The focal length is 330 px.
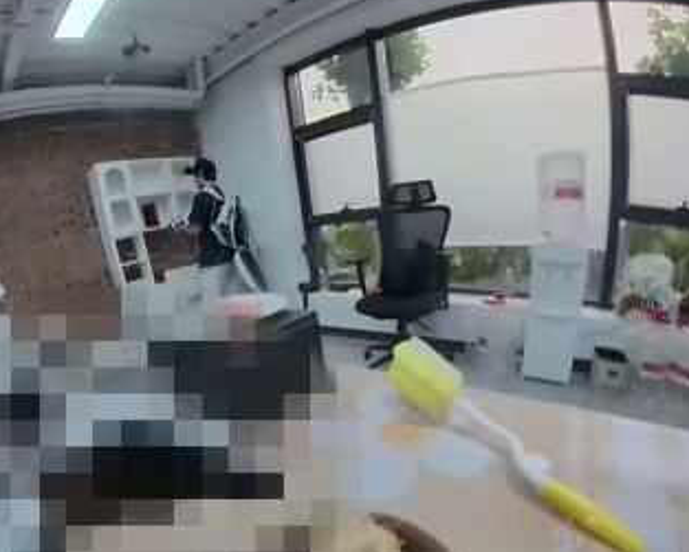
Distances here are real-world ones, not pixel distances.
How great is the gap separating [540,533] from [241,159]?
3833mm

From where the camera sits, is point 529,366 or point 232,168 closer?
point 529,366

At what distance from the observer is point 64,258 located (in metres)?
2.588

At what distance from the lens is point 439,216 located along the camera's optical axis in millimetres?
2305

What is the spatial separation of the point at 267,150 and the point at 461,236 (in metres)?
1.977

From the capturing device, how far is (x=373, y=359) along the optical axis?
8.465 ft

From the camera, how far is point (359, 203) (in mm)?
3176

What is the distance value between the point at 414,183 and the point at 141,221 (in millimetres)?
2433

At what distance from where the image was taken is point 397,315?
6.721ft

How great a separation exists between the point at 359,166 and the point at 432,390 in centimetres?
301.5

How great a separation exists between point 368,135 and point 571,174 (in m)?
1.760

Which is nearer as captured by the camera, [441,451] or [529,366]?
[441,451]

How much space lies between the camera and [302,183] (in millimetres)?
3443

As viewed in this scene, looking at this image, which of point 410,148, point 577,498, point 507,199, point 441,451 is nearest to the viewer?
point 577,498

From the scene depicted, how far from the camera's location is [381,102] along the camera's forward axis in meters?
2.837

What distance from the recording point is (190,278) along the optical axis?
326.7 cm

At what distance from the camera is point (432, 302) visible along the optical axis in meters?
2.075

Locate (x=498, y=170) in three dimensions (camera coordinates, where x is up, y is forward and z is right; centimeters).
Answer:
(83.6, 244.3, 112.0)

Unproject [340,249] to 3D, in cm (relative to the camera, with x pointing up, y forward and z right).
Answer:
(26.7, 342.8, -4.4)

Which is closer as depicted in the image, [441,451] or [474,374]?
[441,451]

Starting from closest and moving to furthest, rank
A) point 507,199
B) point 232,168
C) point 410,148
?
1. point 507,199
2. point 410,148
3. point 232,168

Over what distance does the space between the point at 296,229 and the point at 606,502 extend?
343.0 cm

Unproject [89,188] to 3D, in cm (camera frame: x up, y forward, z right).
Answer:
(97.3, 282.1, -233.9)
